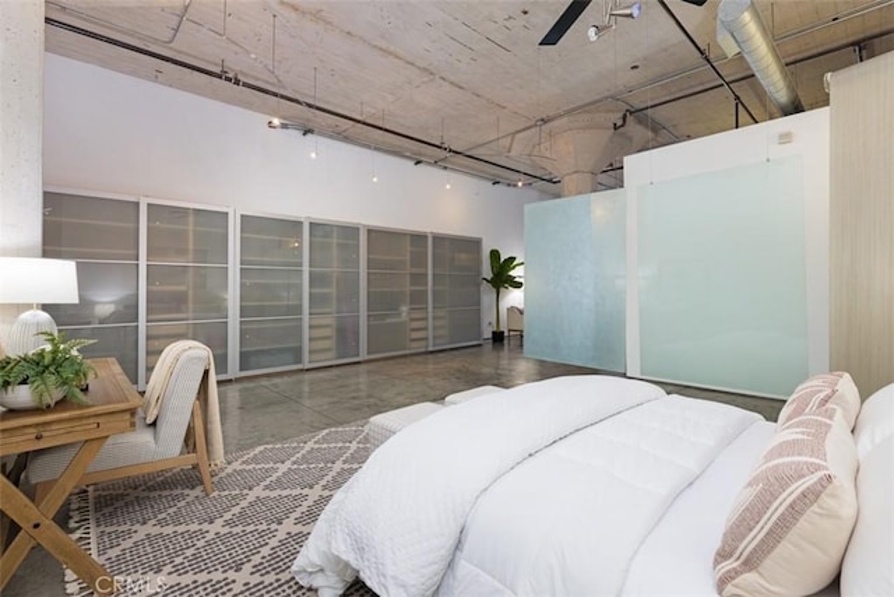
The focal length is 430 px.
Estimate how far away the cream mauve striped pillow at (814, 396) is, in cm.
149.4
